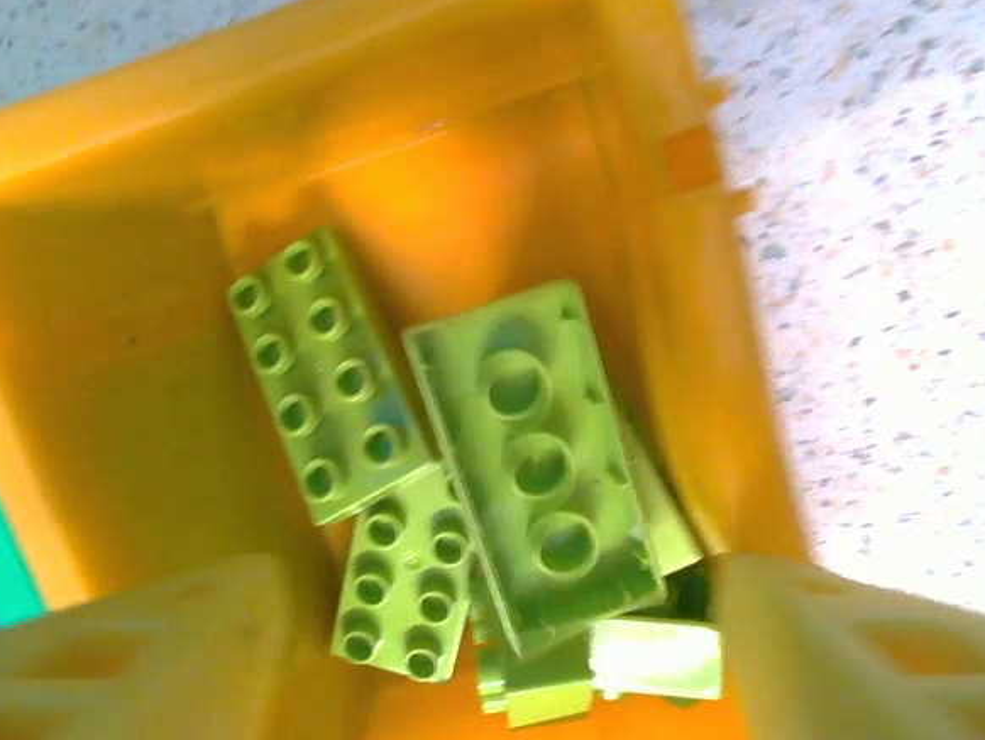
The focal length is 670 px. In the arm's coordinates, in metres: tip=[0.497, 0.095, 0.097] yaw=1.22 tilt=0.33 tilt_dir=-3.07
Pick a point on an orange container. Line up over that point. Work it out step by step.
Orange container: at (87, 248)
Where the gripper would land: (528, 474)
Gap right in the picture ~ -0.079 m
Gap up in the picture ~ 0.048 m
Picture right, in the arm's axes = (cos(yaw), sin(yaw)) = (cos(1.22), sin(1.22)) = (0.344, 0.939)
Picture up, in the arm's axes = (-sin(yaw), cos(yaw)) = (-0.939, 0.344)
Move = gap right * picture right + gap up * picture up = -0.079 * (0.344, 0.939) + 0.048 * (-0.939, 0.344) = (-0.072, -0.058) m
New position = tip + move = (0.497, 0.095) + (-0.072, -0.058) = (0.425, 0.037) m
Distance to move = sqrt((-0.072)**2 + (-0.058)**2) = 0.092 m
Lined up to begin with (within 0.02 m)? 0.092 >= 0.02, so no
